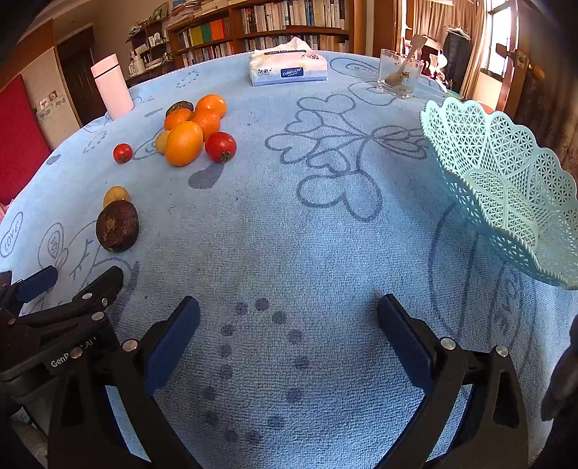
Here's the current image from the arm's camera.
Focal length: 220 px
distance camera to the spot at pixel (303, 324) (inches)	4
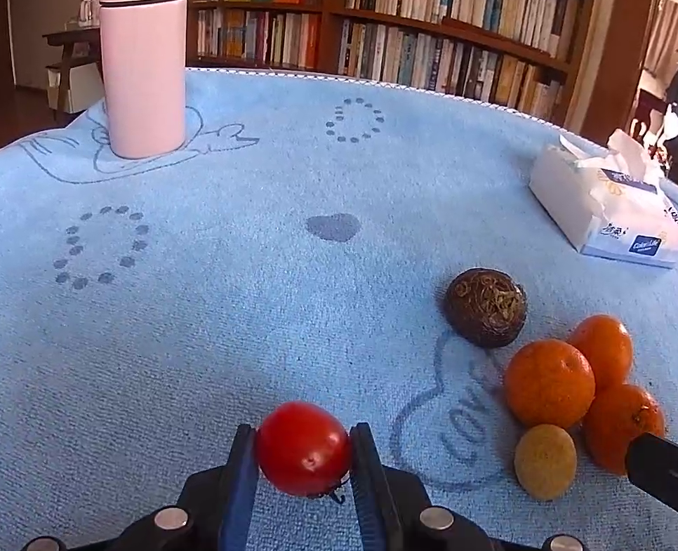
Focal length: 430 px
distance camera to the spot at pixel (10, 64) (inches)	136
